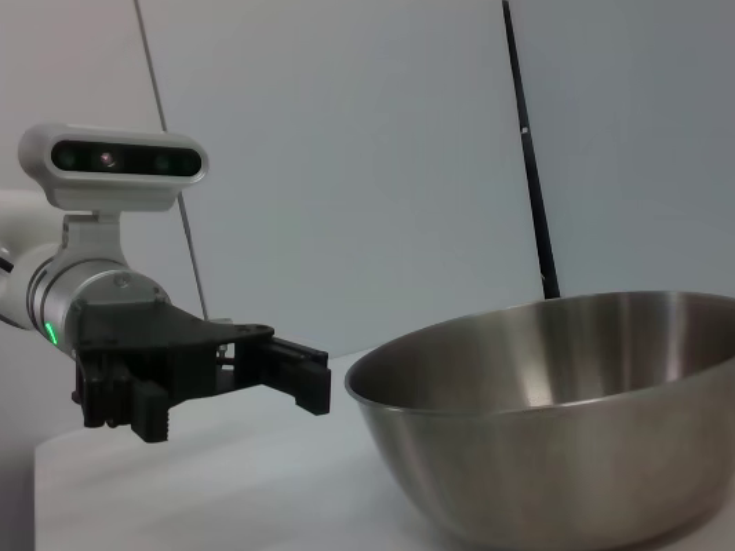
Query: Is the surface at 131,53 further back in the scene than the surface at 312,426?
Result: Yes.
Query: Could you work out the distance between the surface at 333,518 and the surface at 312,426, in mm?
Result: 192 mm.
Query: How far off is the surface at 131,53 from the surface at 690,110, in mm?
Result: 523 mm.
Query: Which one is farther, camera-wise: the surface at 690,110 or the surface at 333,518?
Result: The surface at 690,110.
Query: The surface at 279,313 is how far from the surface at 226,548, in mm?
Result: 418 mm.
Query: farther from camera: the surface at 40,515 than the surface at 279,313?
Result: No.
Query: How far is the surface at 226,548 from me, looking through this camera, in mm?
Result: 485 mm.
